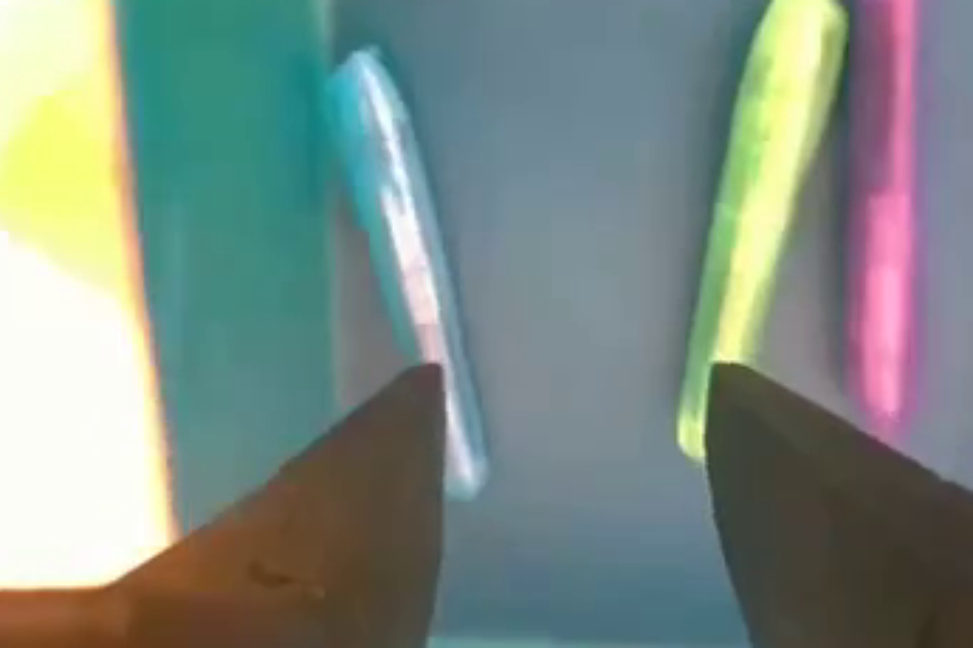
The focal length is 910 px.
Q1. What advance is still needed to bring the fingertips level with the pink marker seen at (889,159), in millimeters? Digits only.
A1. 55

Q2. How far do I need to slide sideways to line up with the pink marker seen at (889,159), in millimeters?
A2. right 57

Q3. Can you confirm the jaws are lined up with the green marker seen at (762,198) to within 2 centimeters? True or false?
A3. false

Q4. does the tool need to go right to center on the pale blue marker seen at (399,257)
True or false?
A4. false

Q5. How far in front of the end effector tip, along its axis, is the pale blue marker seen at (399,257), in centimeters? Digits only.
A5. 5.9

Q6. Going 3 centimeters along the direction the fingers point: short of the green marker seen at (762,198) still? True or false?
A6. true

